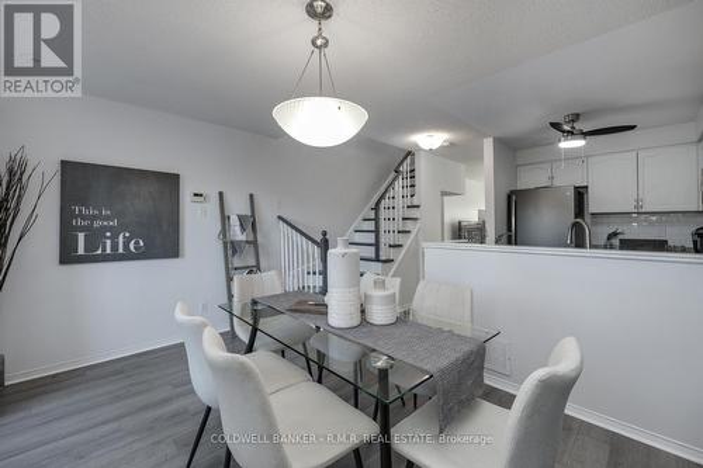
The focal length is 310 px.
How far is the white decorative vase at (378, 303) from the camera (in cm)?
160.5
